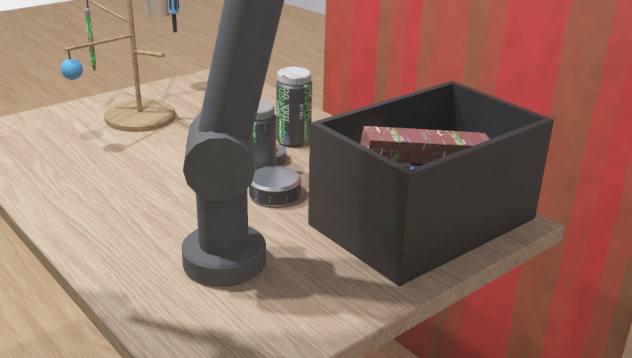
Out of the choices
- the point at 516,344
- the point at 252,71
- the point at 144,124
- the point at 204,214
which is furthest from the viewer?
the point at 516,344

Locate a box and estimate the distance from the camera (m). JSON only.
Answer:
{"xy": [417, 143], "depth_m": 1.021}

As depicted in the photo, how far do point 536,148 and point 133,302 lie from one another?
61.0 cm

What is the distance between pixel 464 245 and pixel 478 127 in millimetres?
226

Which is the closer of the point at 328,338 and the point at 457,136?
the point at 328,338

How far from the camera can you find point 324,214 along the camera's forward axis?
42.18 inches

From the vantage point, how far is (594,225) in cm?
146.7

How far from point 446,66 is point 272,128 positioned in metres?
0.61

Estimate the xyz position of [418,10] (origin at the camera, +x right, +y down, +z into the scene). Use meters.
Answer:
(0.236, -0.387, 1.666)

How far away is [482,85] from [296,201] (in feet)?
2.02

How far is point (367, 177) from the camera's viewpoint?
96.7cm

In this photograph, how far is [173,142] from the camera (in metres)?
1.36

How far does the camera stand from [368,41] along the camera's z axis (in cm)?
182.4

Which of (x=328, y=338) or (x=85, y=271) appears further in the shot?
(x=85, y=271)

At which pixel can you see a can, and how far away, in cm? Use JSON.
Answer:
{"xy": [275, 186], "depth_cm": 114.6}

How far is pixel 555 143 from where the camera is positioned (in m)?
1.48

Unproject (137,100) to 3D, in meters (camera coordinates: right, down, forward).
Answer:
(-0.355, -0.156, 1.440)

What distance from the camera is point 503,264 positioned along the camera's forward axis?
1.05m

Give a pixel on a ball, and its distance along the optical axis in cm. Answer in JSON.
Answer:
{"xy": [71, 68], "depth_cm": 125.8}

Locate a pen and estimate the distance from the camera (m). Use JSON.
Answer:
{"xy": [90, 38], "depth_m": 1.397}

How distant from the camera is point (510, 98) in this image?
1.54 metres
